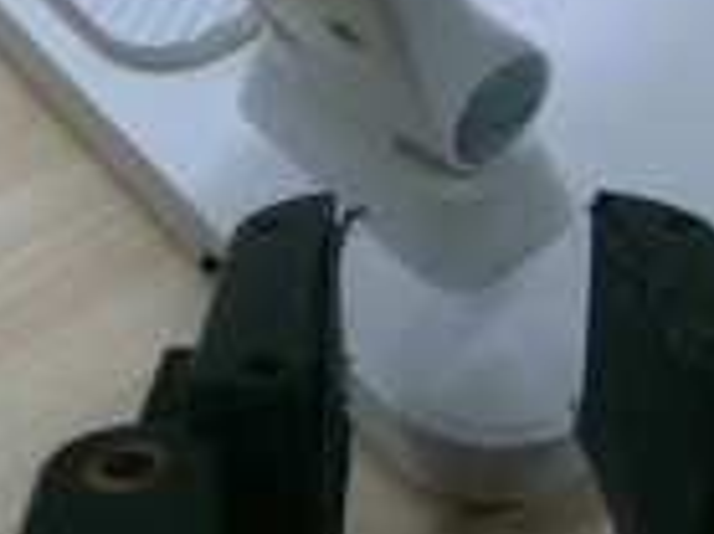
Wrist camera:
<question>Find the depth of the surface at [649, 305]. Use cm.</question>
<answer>8.3 cm</answer>
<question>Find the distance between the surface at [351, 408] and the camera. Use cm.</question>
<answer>13.3 cm</answer>
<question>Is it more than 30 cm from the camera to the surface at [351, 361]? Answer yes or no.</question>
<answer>No</answer>
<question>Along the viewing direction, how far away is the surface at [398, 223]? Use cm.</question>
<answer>13.2 cm</answer>
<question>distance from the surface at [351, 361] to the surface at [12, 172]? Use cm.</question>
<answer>7.3 cm</answer>
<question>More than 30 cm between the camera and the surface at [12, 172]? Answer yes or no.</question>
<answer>No</answer>
